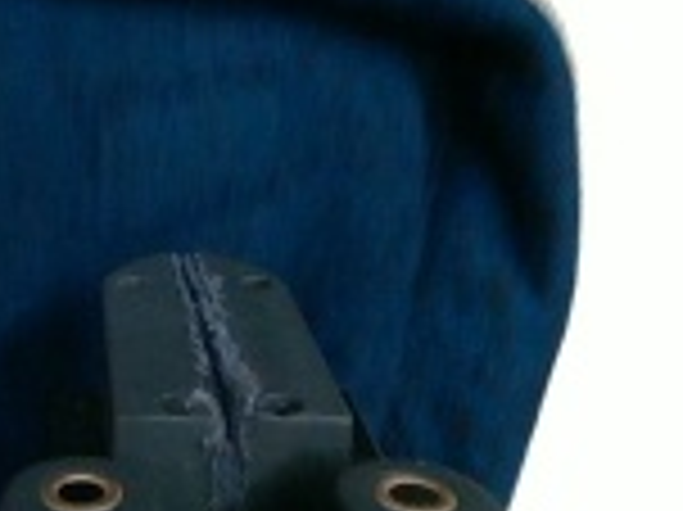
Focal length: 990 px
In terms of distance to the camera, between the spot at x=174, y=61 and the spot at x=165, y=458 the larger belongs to the spot at x=174, y=61.
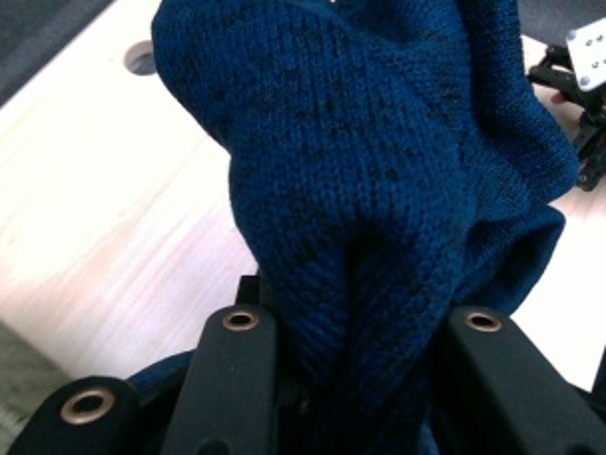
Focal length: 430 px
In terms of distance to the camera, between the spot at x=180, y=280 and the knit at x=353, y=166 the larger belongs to the spot at x=180, y=280.
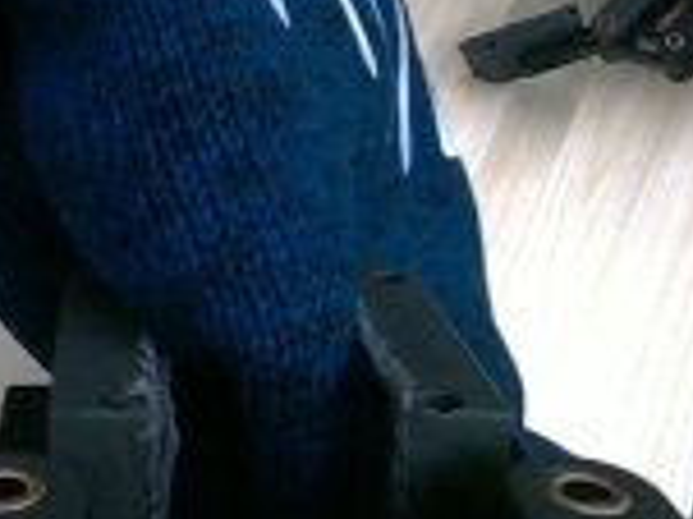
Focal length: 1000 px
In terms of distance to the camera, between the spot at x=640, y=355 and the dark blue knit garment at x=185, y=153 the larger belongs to the spot at x=640, y=355.
